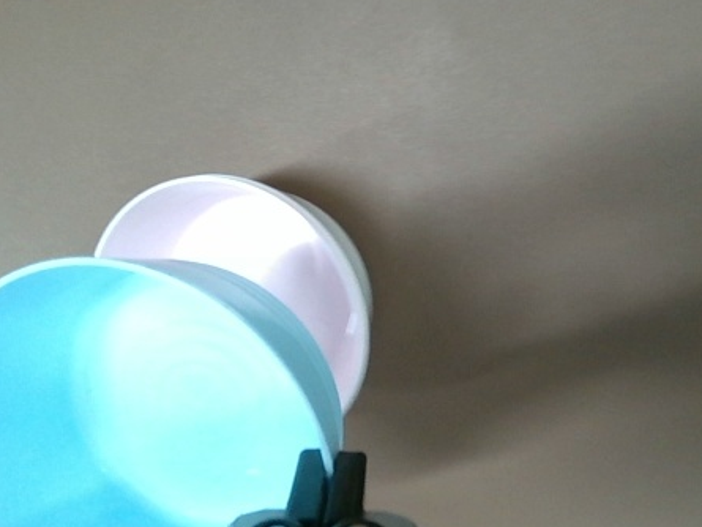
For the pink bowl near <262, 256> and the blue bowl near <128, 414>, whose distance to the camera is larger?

pink bowl

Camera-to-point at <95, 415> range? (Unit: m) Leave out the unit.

0.198

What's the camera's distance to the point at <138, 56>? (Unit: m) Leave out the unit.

0.285

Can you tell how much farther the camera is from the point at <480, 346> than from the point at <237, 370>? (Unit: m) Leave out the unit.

0.073

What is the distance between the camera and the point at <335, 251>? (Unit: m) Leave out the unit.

0.241

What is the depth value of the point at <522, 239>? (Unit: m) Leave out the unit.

0.248

